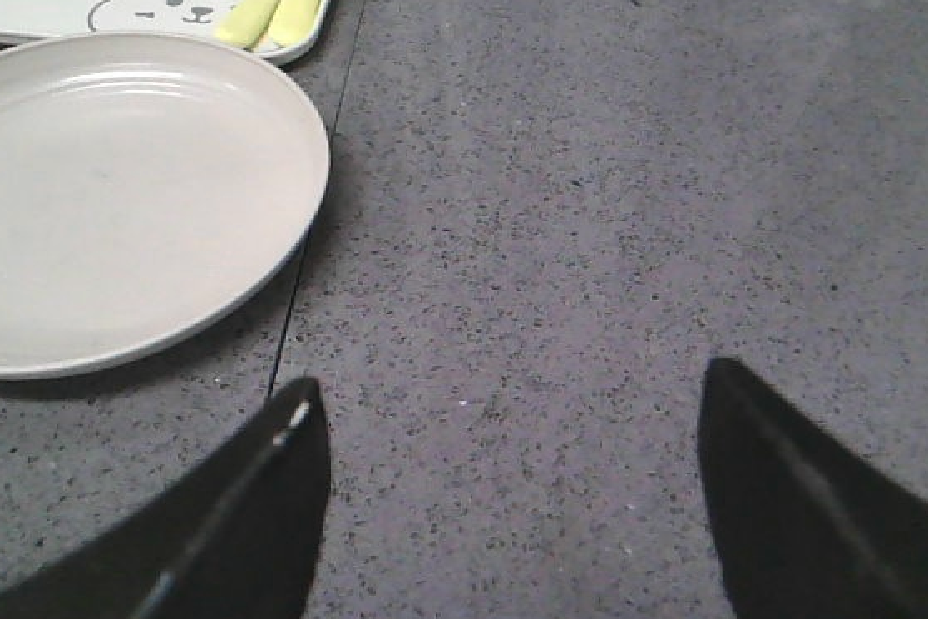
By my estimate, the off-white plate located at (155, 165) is 386 mm from the camera.
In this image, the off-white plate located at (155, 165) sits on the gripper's left.
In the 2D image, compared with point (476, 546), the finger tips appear higher.
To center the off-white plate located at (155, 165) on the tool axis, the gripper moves 170 mm to the left and 47 mm down.
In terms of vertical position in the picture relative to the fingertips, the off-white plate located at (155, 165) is further up.
